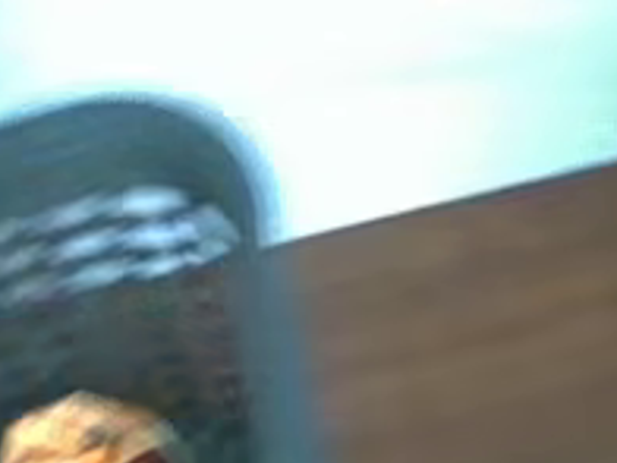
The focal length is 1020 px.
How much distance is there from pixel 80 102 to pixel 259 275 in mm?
117

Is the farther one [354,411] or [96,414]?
[354,411]

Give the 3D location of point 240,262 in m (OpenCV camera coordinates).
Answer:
(-0.025, 0.012, 0.371)

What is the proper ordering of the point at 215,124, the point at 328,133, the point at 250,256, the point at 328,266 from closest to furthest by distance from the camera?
the point at 250,256, the point at 215,124, the point at 328,133, the point at 328,266

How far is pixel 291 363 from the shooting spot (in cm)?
34.3

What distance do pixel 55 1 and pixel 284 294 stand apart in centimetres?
22.9

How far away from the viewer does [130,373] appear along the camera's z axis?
1.803 feet

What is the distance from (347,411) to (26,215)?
26.1 centimetres

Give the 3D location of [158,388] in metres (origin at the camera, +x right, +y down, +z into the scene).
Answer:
(-0.084, 0.088, 0.562)

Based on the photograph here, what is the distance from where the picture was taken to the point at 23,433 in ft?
1.591

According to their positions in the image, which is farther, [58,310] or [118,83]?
[118,83]

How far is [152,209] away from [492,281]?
0.933 ft

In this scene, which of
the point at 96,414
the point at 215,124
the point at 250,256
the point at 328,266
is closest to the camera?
the point at 250,256

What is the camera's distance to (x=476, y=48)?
585 mm

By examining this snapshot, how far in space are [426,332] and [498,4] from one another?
0.207 metres

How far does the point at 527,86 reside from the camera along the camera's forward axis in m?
0.618

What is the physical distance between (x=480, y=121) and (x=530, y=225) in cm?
8.9

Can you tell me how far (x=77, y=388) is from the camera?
1.815 feet

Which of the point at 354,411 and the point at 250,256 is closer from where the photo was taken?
the point at 250,256

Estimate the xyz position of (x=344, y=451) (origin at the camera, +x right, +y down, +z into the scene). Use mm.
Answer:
(21, 133, 616)

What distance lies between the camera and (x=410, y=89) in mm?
601

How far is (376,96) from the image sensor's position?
60.1 cm

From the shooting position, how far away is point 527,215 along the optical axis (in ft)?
2.257
